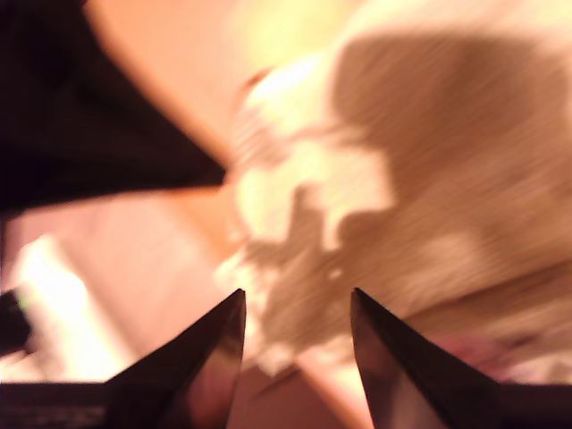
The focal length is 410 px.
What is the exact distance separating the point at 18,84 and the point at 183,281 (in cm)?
20.9

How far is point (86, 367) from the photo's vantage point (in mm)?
374

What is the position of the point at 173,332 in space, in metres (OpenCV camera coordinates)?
(-0.091, 0.092, 0.315)

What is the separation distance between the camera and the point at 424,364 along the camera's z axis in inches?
3.35

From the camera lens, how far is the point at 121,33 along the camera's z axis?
0.333 metres

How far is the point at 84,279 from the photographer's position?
0.377 m

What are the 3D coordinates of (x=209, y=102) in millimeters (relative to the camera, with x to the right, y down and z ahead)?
(-57, -78, 284)

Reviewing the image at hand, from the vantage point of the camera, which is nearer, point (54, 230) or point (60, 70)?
point (60, 70)

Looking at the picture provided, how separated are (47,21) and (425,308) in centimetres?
18.9

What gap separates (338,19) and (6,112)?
0.568 ft

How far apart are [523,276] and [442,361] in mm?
111

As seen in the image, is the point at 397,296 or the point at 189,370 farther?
the point at 397,296

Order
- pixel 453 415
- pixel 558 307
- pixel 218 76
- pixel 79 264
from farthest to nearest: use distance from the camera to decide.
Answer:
pixel 79 264 > pixel 218 76 > pixel 558 307 > pixel 453 415

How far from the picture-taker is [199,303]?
296 millimetres

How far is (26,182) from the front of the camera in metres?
0.137

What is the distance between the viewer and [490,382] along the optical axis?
7.6 cm

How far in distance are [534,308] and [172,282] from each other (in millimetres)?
241

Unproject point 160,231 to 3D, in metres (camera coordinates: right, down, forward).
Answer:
(-0.103, 0.013, 0.319)

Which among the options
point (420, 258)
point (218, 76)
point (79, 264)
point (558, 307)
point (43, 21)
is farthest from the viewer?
point (79, 264)

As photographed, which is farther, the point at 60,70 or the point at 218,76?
the point at 218,76

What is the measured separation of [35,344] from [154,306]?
0.597 ft

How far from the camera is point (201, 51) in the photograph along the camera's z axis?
28.6 centimetres

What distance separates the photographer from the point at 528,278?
17.4 cm
